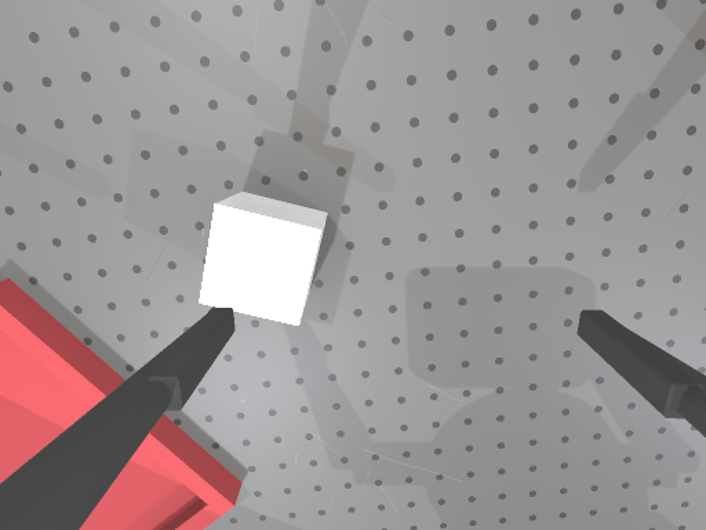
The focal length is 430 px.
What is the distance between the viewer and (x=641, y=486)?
0.618ft

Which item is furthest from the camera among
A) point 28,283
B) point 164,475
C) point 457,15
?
point 164,475

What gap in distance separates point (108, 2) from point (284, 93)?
6.2 centimetres

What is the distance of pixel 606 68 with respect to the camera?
0.465 ft

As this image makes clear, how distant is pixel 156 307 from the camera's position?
0.544ft

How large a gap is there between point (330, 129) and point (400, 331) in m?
0.080

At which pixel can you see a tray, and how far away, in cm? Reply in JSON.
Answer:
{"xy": [55, 407], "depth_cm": 17.5}

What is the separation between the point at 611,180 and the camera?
152 mm

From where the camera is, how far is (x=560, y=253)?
15.9 cm

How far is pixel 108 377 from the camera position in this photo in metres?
0.169

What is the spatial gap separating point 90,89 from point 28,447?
14.9 cm

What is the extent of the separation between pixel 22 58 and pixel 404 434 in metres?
0.196

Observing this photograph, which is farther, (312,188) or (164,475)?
(164,475)

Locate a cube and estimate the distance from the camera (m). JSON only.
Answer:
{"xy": [261, 257], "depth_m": 0.127}

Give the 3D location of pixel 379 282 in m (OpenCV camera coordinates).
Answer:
(0.010, 0.007, 0.163)

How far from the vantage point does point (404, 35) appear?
139 mm

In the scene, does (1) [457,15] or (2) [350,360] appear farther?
(2) [350,360]

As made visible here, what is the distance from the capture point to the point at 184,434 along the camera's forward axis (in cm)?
18.0

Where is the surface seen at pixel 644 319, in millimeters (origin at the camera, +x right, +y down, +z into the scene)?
(113, 21, 167)
